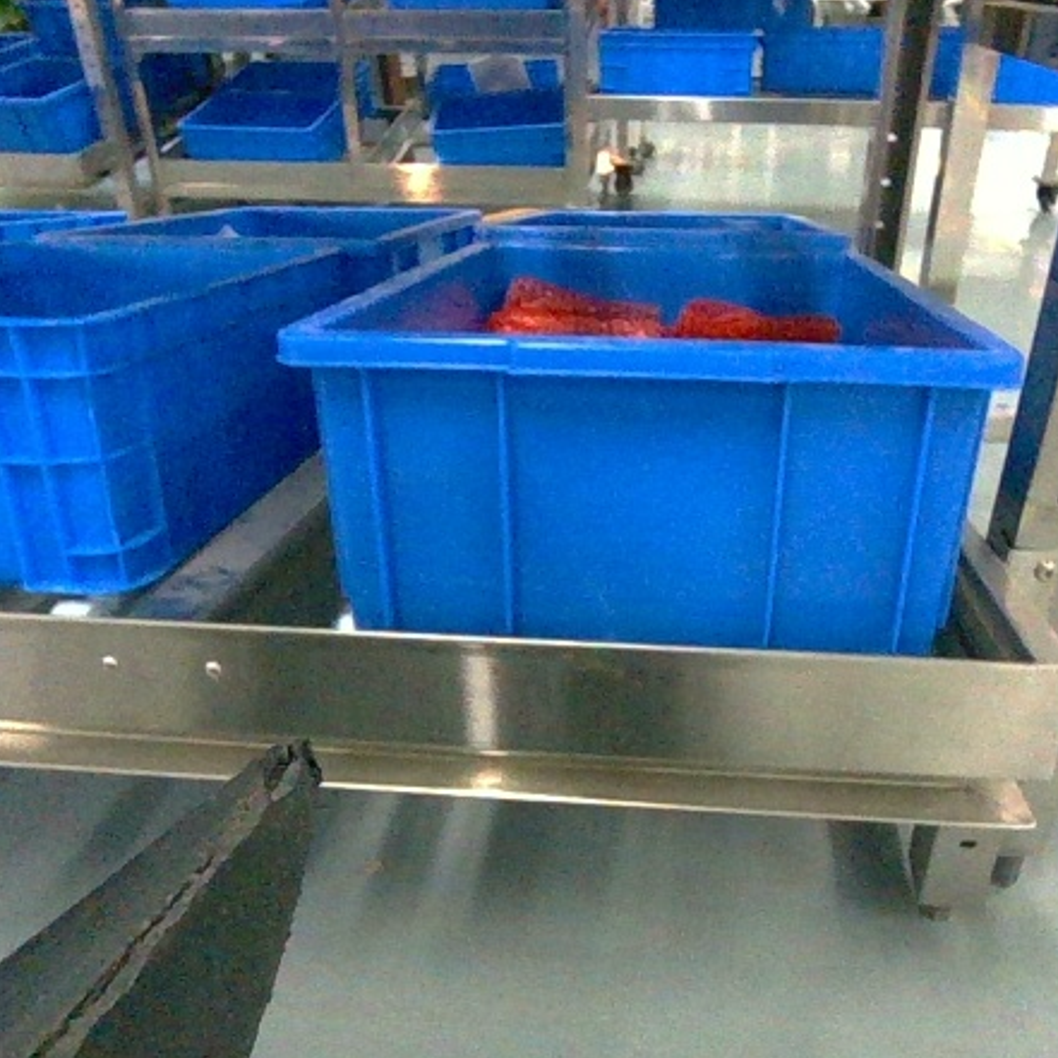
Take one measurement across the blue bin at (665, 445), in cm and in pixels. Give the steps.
Physical size ≈ 32.0 cm
Edges: (326, 432), (975, 458)
Size in the image = √((975 − 326)² + (458 − 432)²) = 650 px
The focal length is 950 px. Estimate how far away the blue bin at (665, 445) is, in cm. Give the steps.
Depth = focal length × physical size / size in the image = 950 × 32.0 / 650 = 46.8 cm
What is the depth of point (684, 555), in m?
0.489
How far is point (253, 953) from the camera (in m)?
0.084
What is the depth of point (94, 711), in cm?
52.4
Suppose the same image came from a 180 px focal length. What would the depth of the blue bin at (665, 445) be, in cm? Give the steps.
Depth = focal length × physical size / size in the image = 180 × 32.0 / 650 = 8.9 cm
